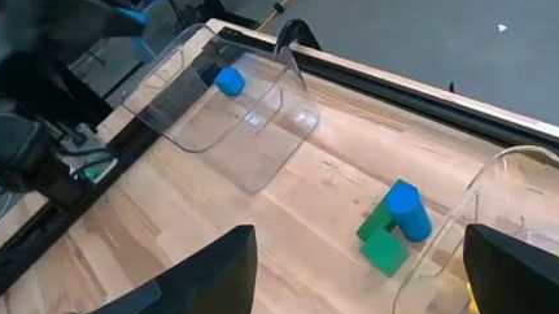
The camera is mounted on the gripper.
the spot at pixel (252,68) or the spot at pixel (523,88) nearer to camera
the spot at pixel (252,68)
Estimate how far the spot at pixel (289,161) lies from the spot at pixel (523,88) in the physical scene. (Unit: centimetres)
approximately 127 centimetres
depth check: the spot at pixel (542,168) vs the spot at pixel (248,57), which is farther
the spot at pixel (248,57)
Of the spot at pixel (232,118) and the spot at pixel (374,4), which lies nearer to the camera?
the spot at pixel (232,118)
